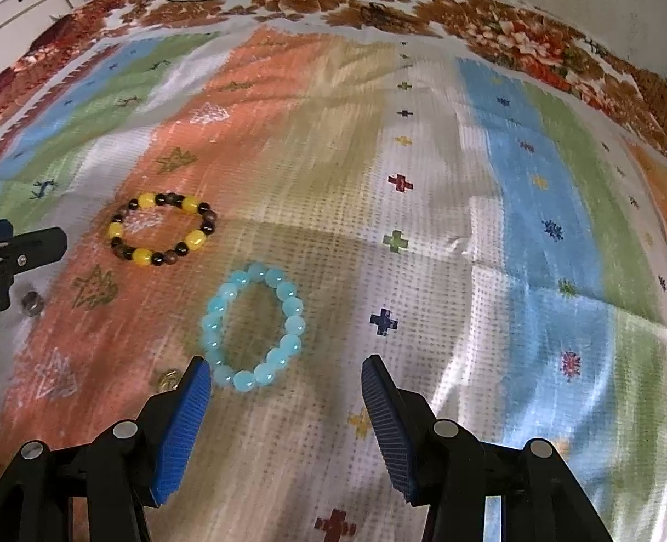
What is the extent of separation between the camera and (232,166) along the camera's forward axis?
25.5cm

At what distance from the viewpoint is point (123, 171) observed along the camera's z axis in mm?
250

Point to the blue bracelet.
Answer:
(255, 326)

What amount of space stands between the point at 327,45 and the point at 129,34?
0.445 meters

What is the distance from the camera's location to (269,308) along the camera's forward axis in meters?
0.192

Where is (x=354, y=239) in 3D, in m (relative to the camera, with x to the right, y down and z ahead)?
(0.014, -0.021, 0.219)

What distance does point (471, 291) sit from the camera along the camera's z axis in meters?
0.203

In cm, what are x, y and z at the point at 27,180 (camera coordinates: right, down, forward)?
(-32.7, -10.6, 24.3)

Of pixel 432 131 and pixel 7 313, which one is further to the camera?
pixel 432 131

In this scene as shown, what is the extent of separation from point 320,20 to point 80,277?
55.4 cm

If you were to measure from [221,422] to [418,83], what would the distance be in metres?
0.396

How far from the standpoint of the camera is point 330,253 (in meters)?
0.212

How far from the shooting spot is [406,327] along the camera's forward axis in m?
0.190

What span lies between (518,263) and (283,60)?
35.6cm

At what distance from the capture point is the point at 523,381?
17.6 cm

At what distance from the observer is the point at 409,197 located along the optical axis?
242 mm

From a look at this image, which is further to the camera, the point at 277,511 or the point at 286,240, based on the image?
the point at 286,240

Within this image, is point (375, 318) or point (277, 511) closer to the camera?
point (277, 511)
